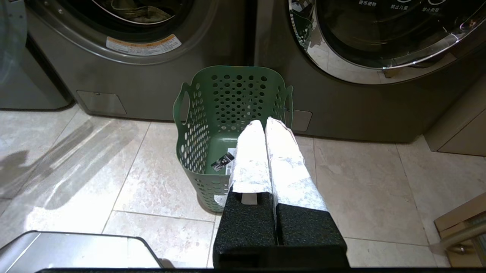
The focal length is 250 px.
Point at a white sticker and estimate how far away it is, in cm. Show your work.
Pixel: (161, 46)
Edges: (106, 47), (181, 44)
Span in the image = √((181 - 106)² + (47 - 44)²) = 75 px
Actual span ≈ 23.0 cm
Depth = focal length · actual span / span in the image = 250 · 23.0 / 75 = 76.7 cm
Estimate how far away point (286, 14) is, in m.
0.629
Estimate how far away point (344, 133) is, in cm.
96.0
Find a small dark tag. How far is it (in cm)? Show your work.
Pixel: (226, 158)
Edges: (213, 169), (231, 154)
Span in the image = √((231 - 213)² + (169 - 154)²) = 23 px
Actual span ≈ 8.8 cm
Depth = focal length · actual span / span in the image = 250 · 8.8 / 23 = 95.7 cm
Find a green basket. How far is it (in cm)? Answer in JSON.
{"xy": [238, 95], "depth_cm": 85.2}
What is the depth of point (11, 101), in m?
1.003
